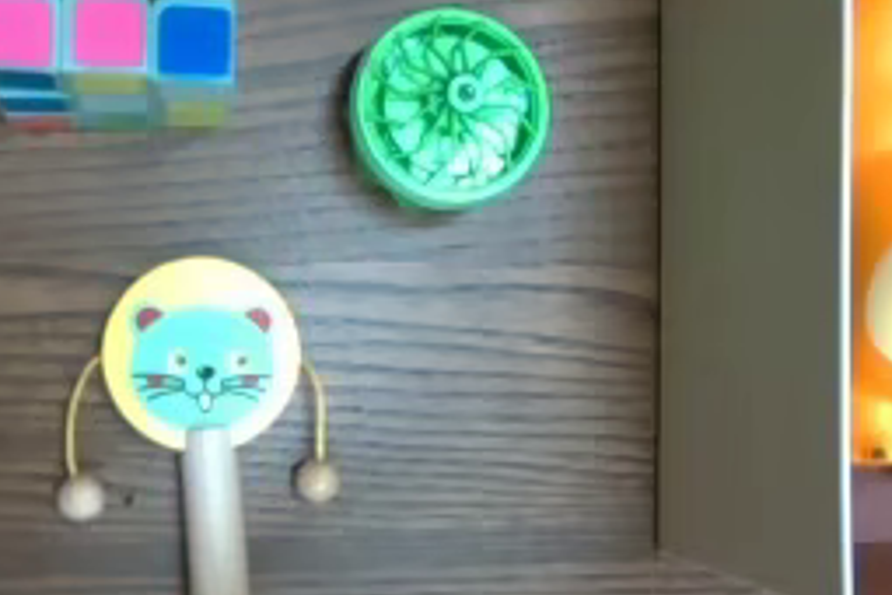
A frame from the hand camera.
[INFO] the green round toy physical width: 5.3 centimeters.
[INFO] front-most of the colourful puzzle cube, the green round toy: The colourful puzzle cube.
[INFO] 3D distance between the green round toy at (452,89) and the colourful puzzle cube at (103,50): 9.3 centimeters.
